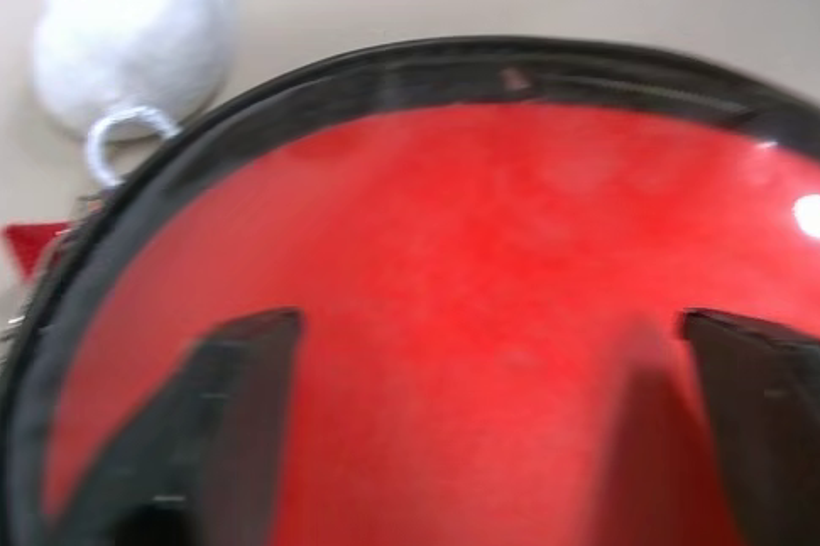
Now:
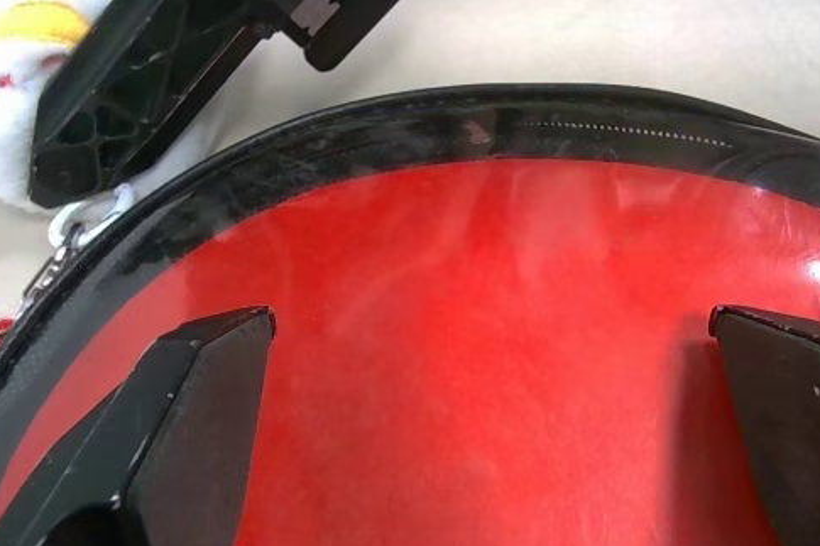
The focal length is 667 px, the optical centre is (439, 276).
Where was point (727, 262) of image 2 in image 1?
[736, 203]
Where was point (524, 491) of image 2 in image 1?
[554, 384]
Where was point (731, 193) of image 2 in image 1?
[740, 144]
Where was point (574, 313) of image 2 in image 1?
[598, 239]
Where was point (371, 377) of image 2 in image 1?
[415, 285]
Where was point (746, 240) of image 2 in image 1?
[753, 185]
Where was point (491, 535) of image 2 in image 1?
[524, 418]
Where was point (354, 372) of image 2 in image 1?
[399, 280]
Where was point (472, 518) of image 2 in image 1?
[507, 404]
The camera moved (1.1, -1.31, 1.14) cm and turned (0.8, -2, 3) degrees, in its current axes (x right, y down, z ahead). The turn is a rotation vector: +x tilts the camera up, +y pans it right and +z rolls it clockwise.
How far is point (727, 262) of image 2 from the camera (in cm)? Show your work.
In image 1: (736, 203)
Lens distortion: small
Without the rotation = (736, 203) rotated by (-0.8, 2, -3) degrees = (760, 195)
Shift in y = 195 − 262 = -67 px
Pixels from centre = 195 − 276 = -81 px
Depth = (focal length × move down − pixels from centre × move ahead) ÷ shift = (667 × (-1.31) − (-81) × 1.14) ÷ (-67) = (-873.77 − (-92.34)) ÷ (-67) = -781.43 ÷ (-67) = 11.7 cm
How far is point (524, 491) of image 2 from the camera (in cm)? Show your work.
In image 1: (554, 384)
Lens distortion: small
Without the rotation = (554, 384) rotated by (-0.8, 2, -3) degrees = (584, 388)
Shift in y = 388 − 491 = -103 px
Pixels from centre = 388 − 276 = 112 px
Depth = (focal length × move down − pixels from centre × move ahead) ÷ shift = (667 × (-1.31) − 112 × 1.14) ÷ (-103) = (-873.77 − 127.68) ÷ (-103) = -1001.45 ÷ (-103) = 9.7 cm
